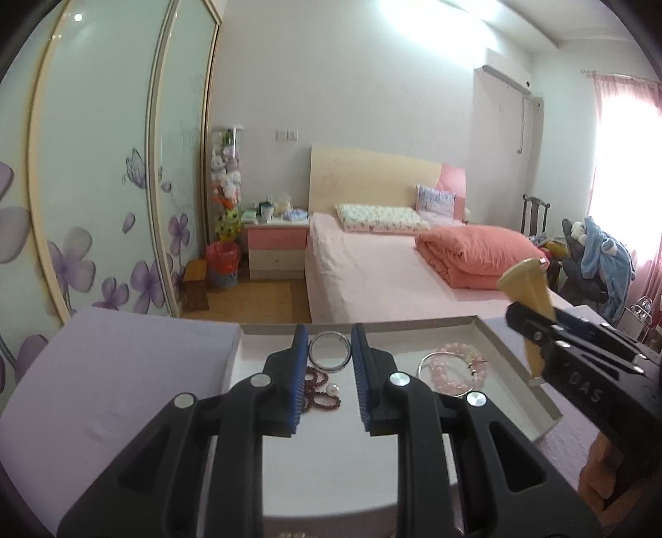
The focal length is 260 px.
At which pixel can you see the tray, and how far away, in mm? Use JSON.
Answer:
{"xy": [517, 364], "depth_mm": 229}

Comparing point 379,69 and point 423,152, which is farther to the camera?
point 423,152

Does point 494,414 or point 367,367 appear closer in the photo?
point 494,414

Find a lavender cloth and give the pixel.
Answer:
(104, 393)

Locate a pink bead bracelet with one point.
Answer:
(455, 368)

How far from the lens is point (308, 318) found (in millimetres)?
1553

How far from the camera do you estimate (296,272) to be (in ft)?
6.377

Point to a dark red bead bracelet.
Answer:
(321, 393)

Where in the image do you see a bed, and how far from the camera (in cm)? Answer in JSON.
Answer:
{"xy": [393, 269], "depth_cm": 125.5}

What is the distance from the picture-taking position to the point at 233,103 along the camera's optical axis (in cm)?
163.2

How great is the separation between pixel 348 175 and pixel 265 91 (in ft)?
3.307

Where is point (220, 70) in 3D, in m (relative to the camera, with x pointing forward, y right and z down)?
(1.468, -0.909, -1.655)

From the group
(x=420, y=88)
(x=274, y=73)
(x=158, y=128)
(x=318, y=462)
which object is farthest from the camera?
(x=420, y=88)

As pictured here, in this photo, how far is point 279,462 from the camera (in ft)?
0.527

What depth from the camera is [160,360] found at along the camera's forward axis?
9.37 inches

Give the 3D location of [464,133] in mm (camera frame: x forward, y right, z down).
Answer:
(1984, 1323, -1350)

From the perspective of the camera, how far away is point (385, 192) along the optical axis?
2.061m

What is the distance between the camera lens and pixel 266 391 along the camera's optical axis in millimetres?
70

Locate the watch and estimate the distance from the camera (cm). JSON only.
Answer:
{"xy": [526, 286], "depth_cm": 13.1}

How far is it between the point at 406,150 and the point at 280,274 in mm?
1526

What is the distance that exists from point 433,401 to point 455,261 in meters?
1.195

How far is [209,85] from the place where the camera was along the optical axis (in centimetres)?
148.6

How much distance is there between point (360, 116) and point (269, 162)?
2.801 feet
